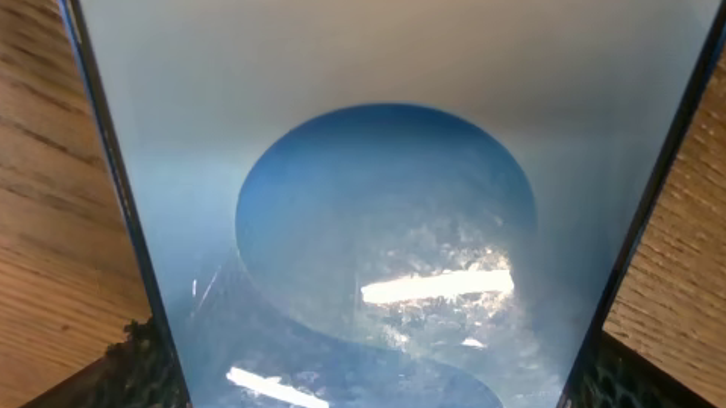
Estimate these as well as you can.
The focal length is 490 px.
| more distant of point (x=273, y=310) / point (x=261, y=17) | point (x=273, y=310) |
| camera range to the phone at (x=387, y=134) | 0.065 m |
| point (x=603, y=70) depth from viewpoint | 0.059 m |
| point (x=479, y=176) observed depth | 0.068 m |
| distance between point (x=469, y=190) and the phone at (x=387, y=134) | 0.014 m |
